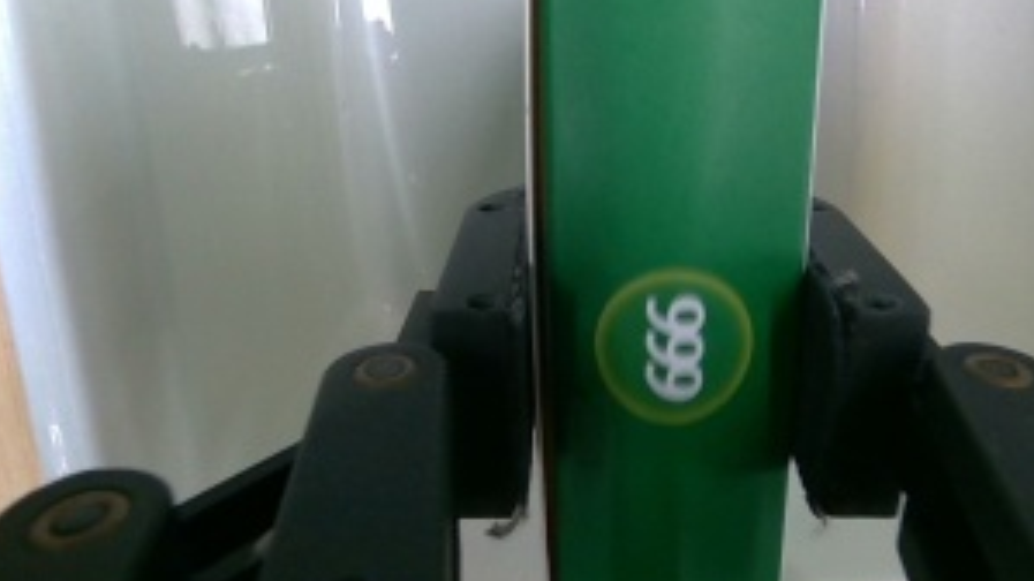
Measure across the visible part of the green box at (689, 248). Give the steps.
True size ≈ 3.0 cm
Endpoints: (534, 248), (804, 248)
Size in pixels = 804 - 534 = 270 px
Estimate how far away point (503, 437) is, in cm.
8.0
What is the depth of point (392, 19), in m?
0.206
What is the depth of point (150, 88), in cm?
20.5
